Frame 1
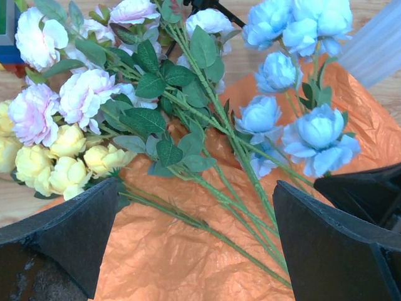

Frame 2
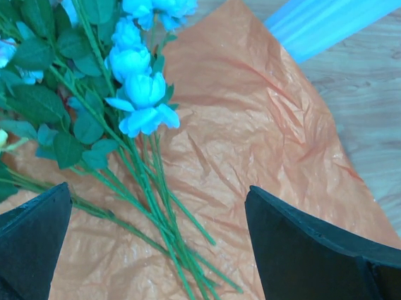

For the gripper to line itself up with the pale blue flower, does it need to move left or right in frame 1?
right

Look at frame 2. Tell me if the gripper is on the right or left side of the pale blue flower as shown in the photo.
right

